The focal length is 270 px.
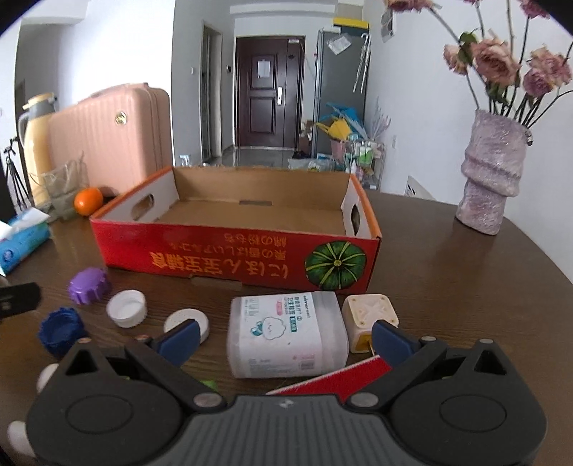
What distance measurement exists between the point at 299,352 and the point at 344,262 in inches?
4.37

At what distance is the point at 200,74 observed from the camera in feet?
8.731

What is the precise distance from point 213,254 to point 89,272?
167 mm

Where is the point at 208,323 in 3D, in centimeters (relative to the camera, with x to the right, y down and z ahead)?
(-7.1, 5.8, 22.8)

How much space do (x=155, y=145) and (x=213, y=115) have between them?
3646 mm

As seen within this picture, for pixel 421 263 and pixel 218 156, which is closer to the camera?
pixel 421 263

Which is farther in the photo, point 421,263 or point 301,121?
point 301,121

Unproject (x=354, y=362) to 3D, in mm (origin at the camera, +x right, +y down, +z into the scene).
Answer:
(55, 86, 207)

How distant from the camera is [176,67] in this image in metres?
2.071

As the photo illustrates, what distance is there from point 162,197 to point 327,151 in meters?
2.701

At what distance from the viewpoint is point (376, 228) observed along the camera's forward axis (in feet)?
0.820

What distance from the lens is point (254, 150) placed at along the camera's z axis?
4.367m

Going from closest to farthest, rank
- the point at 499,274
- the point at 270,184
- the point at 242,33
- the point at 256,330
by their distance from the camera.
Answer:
1. the point at 256,330
2. the point at 499,274
3. the point at 270,184
4. the point at 242,33

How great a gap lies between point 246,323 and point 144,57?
10.044ft

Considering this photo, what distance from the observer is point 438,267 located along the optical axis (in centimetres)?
33.1

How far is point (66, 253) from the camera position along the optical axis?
0.317 metres

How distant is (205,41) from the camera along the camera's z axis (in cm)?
251.4

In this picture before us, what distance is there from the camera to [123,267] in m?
0.290

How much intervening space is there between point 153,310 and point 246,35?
4.963m

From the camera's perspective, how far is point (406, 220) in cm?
45.1

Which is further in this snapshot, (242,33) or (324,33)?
(242,33)

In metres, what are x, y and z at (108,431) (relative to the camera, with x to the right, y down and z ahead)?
(-0.038, 0.036, 0.037)

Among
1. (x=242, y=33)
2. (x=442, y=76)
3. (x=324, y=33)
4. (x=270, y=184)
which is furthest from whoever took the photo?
(x=242, y=33)
